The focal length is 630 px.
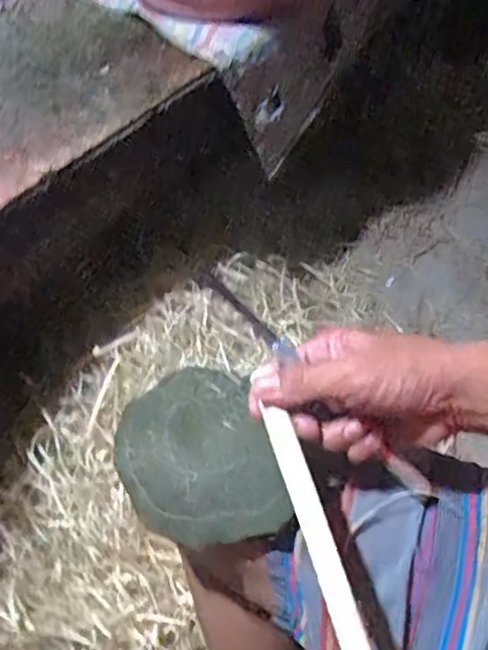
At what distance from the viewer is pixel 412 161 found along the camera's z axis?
4.547 feet

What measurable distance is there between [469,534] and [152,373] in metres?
0.446

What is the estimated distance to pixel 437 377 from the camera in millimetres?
369

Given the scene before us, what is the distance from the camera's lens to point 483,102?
1507 millimetres

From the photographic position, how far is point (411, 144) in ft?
4.676

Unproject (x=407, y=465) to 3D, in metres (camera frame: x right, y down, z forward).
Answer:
(0.108, 0.092, 0.419)

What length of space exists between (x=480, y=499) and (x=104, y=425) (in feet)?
1.551

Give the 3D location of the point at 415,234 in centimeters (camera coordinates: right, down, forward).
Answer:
(35.2, -18.5, 128.6)

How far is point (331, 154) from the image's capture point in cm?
136.3

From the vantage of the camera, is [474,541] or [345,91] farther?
[345,91]

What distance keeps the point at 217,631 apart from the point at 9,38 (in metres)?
0.635

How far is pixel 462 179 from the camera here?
1.457 m

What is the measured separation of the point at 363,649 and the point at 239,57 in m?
0.586

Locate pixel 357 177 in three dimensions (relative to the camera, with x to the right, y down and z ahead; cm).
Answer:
(25.4, -32.9, 139.7)

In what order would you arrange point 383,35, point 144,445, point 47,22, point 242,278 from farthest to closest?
point 383,35, point 242,278, point 47,22, point 144,445

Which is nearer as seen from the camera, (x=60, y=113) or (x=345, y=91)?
(x=60, y=113)

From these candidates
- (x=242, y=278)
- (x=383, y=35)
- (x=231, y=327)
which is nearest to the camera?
(x=231, y=327)

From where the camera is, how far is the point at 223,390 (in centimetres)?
49.9

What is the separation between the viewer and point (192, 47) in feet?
2.215

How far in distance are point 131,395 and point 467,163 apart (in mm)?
1073

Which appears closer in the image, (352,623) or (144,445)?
(352,623)

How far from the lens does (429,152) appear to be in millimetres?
1441

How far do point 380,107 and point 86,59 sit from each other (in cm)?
75.9
